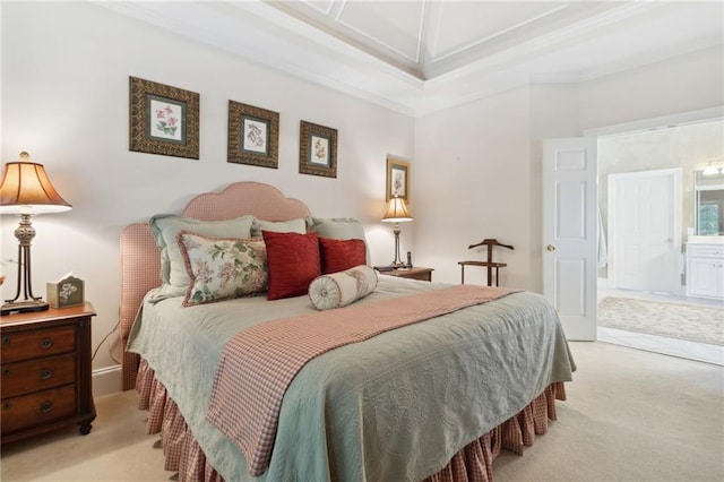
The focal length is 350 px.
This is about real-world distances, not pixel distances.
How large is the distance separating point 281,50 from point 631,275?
263 inches

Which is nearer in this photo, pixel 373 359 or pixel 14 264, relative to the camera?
pixel 373 359

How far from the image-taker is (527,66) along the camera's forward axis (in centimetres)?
331

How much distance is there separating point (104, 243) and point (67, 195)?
1.17ft

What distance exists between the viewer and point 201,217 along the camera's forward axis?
263cm

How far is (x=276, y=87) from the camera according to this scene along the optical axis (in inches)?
124

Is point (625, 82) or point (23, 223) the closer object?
point (23, 223)

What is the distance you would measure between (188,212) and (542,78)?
3513mm

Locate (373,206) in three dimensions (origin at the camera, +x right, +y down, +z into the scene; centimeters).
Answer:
(14, -40, 406)

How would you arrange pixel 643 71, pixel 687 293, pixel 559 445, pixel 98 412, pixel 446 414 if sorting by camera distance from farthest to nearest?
pixel 687 293, pixel 643 71, pixel 98 412, pixel 559 445, pixel 446 414

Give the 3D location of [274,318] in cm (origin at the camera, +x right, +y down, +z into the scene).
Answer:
(-38, 33, 151)

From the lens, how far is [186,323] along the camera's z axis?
1626mm

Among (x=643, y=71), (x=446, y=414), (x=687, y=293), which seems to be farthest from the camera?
(x=687, y=293)

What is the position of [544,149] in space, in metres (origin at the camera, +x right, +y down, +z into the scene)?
(1.83, -0.91, 3.54)

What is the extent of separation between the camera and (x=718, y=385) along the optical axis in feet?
8.17

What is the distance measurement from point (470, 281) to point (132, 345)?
3.31m

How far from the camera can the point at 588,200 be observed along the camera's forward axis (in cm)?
347

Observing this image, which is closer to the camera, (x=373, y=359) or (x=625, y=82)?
(x=373, y=359)

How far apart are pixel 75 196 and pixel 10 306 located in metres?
0.73

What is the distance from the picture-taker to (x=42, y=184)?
1876 mm

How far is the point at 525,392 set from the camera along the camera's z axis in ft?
5.50

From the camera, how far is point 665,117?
10.2ft

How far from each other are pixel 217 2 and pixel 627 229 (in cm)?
706
